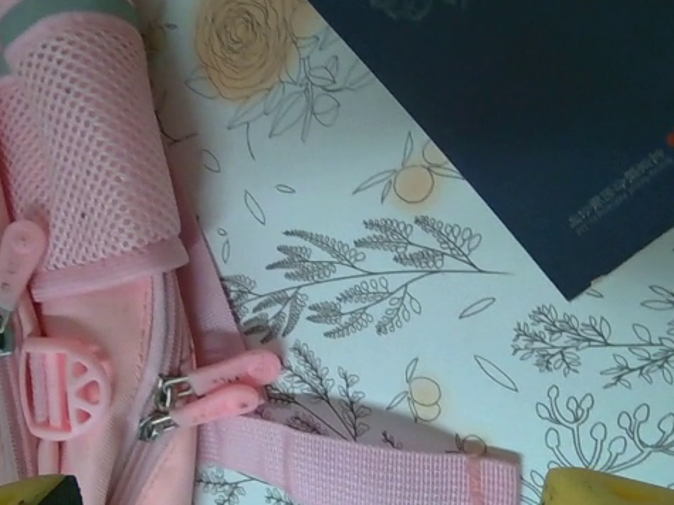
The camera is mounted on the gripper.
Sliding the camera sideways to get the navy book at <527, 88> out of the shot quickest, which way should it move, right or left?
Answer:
Left.
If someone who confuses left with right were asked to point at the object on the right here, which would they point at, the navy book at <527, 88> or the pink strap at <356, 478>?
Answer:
The pink strap.
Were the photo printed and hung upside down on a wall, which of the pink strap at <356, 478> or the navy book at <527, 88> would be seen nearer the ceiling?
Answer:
The pink strap.
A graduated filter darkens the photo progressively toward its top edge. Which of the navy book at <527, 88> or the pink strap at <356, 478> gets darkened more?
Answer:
The navy book.
